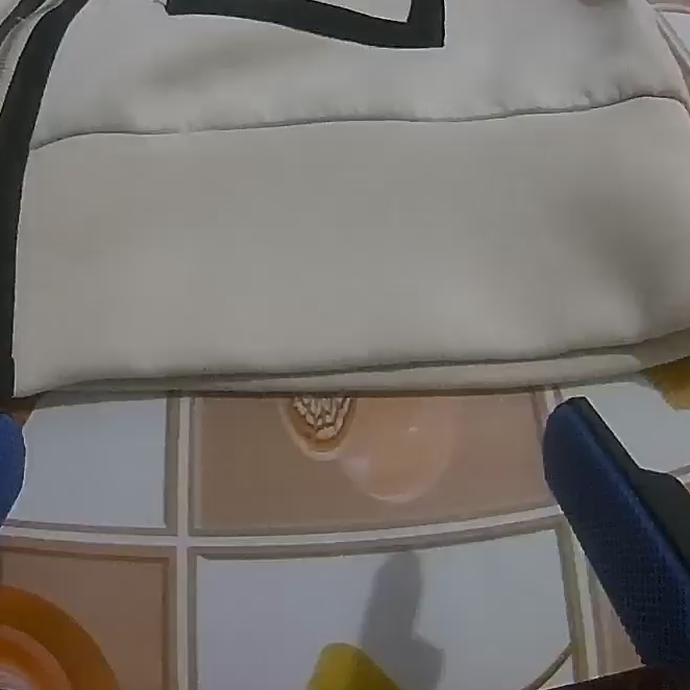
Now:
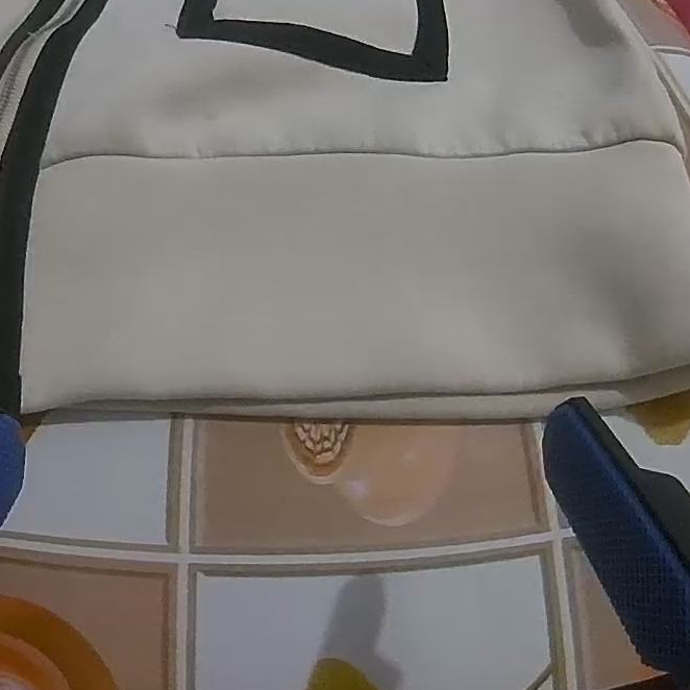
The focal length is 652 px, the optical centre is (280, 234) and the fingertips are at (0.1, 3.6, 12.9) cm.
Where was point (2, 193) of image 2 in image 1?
out of view
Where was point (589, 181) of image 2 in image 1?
[592, 141]
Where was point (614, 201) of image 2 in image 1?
[618, 160]
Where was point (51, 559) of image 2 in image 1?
[49, 546]
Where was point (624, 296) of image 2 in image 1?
[633, 257]
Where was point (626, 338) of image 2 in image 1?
[637, 300]
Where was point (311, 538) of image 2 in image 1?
[313, 517]
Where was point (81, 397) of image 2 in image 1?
[76, 378]
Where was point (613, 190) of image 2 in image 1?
[617, 148]
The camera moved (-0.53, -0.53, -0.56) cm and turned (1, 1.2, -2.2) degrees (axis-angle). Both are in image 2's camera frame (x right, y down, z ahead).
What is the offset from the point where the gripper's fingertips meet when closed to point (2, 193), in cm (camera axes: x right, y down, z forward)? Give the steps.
Same point in image 1: out of view, so can't triangulate
Estimated depth ~ 20.5 cm
Right of the camera ~ -9.4 cm
Down from the camera ~ -1.4 cm
Offset = (right, down, depth) - fingertips = (-9.4, -1.4, 20.5) - (0.1, 3.6, 12.9) = (-9.5, -5.0, 7.6) cm
Would closing now pinch that exact spot? no
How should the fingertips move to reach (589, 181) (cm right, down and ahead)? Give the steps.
Same point in image 1: (592, 141)
Lens distortion: too large to triangulate
Estimated depth ~ 20.2 cm
Right of the camera ~ 10.4 cm
Down from the camera ~ -1.8 cm
Offset = (right, down, depth) - fingertips = (10.4, -1.8, 20.2) - (0.1, 3.6, 12.9) = (10.3, -5.4, 7.3) cm
Would closing now pinch that exact spot? no
